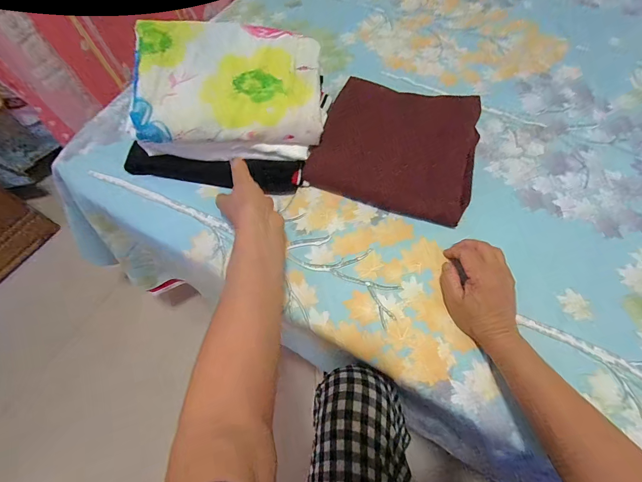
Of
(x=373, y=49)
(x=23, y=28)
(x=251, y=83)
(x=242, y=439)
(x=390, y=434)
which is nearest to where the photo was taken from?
(x=242, y=439)

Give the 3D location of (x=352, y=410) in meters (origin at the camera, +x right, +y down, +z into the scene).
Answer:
(0.038, 0.206, 0.378)

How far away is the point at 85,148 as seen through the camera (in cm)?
52.1

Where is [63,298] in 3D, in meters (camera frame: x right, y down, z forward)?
(-0.932, 0.209, 1.129)

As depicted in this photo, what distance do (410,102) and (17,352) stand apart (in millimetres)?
1372

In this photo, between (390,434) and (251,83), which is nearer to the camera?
(390,434)

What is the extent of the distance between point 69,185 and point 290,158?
0.372m

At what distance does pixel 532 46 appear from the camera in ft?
2.062

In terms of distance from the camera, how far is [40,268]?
1032mm

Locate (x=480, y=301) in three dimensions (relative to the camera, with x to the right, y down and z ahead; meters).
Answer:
(0.190, 0.073, 0.371)

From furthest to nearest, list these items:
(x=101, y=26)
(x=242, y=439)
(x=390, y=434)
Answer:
1. (x=101, y=26)
2. (x=390, y=434)
3. (x=242, y=439)

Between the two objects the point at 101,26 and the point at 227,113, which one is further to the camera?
the point at 101,26

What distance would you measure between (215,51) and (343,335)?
1.360ft

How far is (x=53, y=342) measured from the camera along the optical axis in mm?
1102

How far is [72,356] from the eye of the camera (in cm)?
118.4

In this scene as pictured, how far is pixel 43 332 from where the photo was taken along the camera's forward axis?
3.526ft

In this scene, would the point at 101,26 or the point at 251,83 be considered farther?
the point at 101,26

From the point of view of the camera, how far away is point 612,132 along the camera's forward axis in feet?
1.743

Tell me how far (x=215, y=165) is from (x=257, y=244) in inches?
7.37

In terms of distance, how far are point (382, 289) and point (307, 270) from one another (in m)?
0.103

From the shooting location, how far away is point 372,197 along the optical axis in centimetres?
47.0

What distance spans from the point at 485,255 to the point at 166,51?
1.631 feet

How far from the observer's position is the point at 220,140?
0.428 metres
